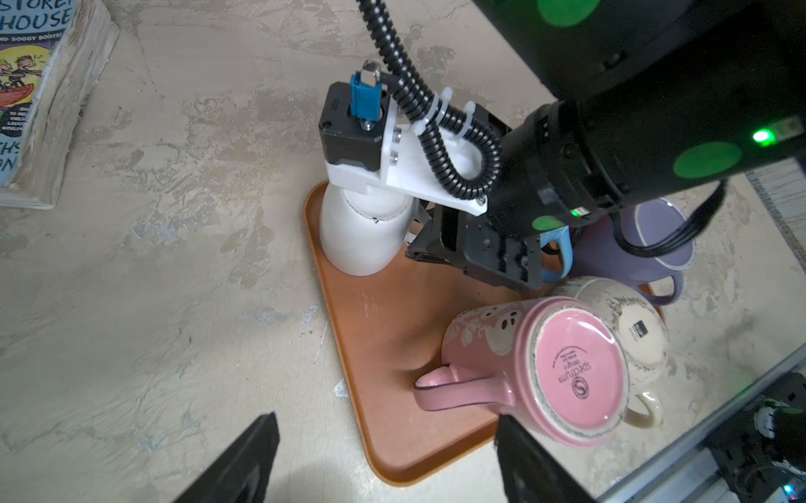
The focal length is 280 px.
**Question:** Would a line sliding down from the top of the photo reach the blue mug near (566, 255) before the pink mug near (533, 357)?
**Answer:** yes

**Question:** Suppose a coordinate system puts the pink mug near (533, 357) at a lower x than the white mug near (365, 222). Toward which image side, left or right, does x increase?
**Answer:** left

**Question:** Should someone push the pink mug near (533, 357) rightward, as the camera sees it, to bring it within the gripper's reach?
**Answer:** no

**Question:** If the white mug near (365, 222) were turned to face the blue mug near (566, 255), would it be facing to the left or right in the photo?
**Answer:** right

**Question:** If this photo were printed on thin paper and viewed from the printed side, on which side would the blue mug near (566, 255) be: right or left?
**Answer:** right

